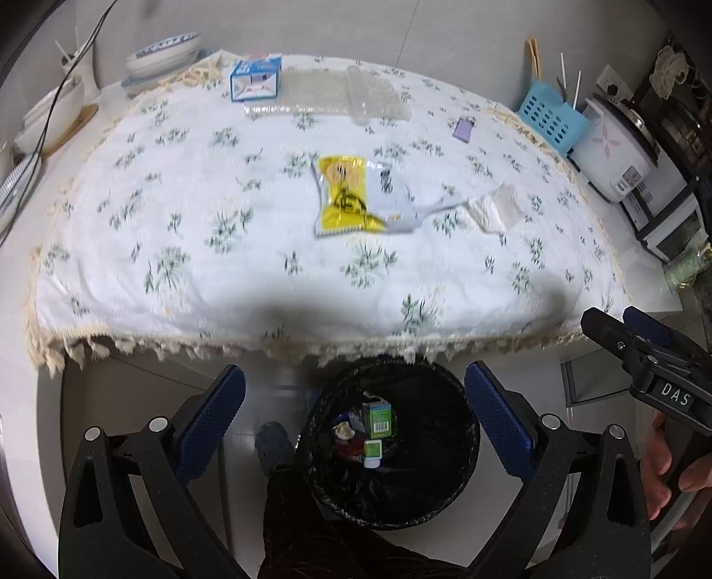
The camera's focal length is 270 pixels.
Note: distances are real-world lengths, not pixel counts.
Going straight from pixel (453, 330) to pixel (248, 275) covers 17.0 centimeters.
Taking pixel (453, 330) as the reference, pixel (388, 393) is farther away by 32.4 centimeters.
The distance separating pixel (242, 214) and pixel (532, 428) is roughly 22.7 centimeters.
Looking at pixel (565, 174) and pixel (242, 214), the one further back is pixel (565, 174).
Seen from the camera, pixel (335, 304) lies at a depth of 18.9 centimeters.
The distance from the camera to pixel (532, 428) is 6.2 centimeters.
